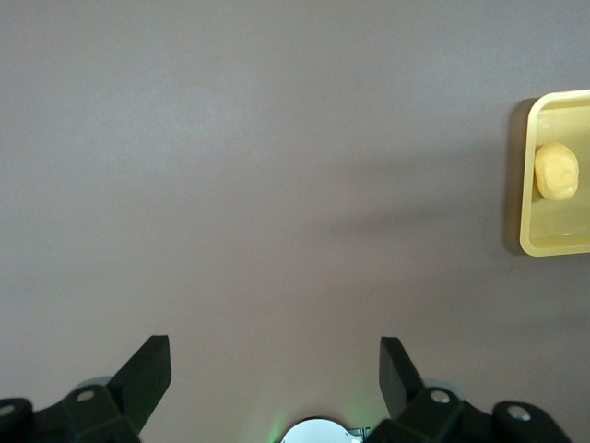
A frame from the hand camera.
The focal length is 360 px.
### Could you estimate how far point x=109, y=56 is from the camera, in centimeters? Return JSON.
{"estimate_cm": 53.6}

### Is point x=228, y=90 farther from the camera than point x=442, y=378, or is it the other way around? Return JSON.
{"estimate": "point x=442, y=378"}

### point x=111, y=233 further than 40cm from cam
Return JSON.
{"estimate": true}

### How much is the distance from point x=109, y=56 to point x=182, y=237, in centimeters? Return JSON.
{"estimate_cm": 29.8}

### Can you tell if point x=262, y=323 is more than 30cm away from the camera? Return JSON.
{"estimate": true}

### Quick one: depth of point x=182, y=237, in centimeters? Return JSON.
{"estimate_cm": 60.4}

### How far does point x=288, y=302 lie from the point of view of this shot, in centimeters? Return JSON.
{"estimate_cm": 63.1}

